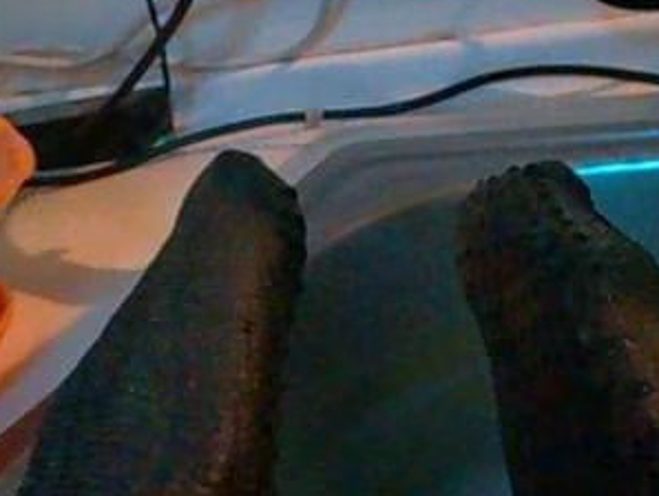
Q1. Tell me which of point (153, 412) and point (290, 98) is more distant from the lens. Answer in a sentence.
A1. Point (290, 98) is farther.

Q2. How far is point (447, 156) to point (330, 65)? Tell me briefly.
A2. 0.122 m

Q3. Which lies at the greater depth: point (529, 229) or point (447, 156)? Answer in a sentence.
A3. I think point (447, 156).

